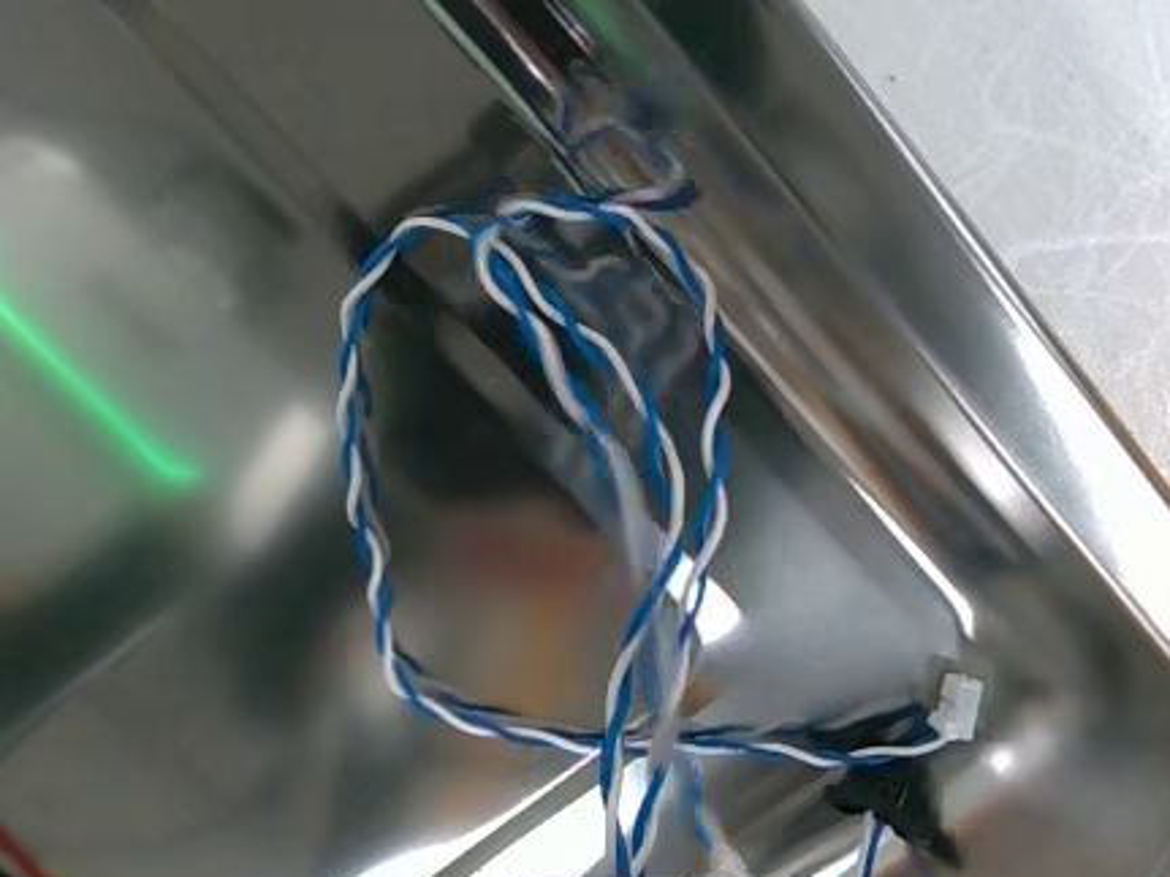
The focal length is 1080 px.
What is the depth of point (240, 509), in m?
0.145
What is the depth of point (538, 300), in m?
0.131
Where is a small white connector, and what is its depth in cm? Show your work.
Position in the image: (962, 701)
Edges: (949, 740), (963, 674)
Size in pixels = √((963 - 949)² + (740 - 674)²) = 67 px
True size ≈ 1.0 cm
Depth = focal length × true size / size in pixels = 1080 × 1.0 / 67 = 16.1 cm
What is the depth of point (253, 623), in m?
0.151
